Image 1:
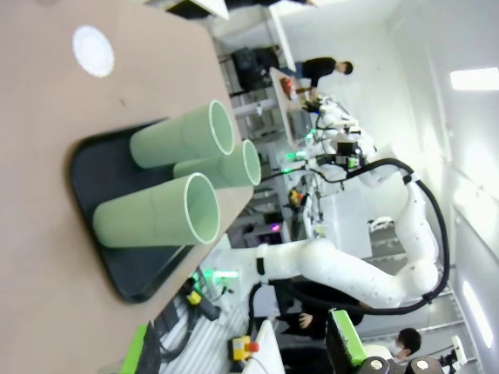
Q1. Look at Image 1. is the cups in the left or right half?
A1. left

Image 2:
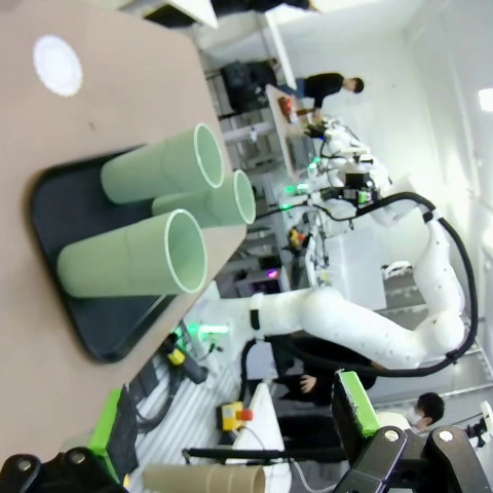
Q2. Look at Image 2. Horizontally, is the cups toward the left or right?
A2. left

